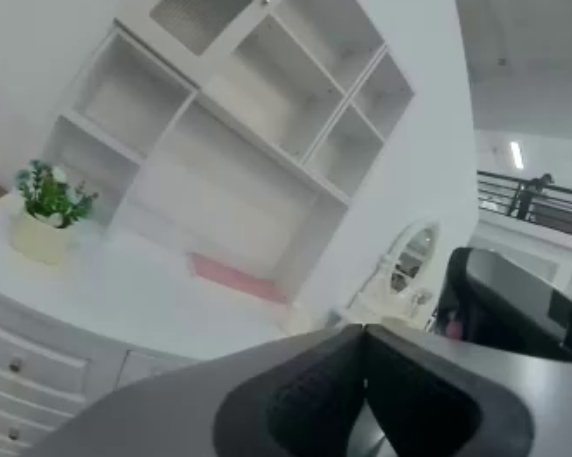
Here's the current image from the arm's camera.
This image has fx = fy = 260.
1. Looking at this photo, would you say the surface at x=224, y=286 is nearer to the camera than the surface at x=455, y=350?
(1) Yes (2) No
(2) No
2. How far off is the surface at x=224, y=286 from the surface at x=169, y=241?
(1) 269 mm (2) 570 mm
(1) 269 mm
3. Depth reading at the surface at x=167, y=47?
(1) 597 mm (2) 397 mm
(1) 597 mm
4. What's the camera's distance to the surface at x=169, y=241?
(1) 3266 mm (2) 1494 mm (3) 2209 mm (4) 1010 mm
(4) 1010 mm
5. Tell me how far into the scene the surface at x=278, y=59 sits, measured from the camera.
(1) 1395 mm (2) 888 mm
(2) 888 mm
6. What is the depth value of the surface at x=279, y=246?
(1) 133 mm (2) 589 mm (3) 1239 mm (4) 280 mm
(3) 1239 mm
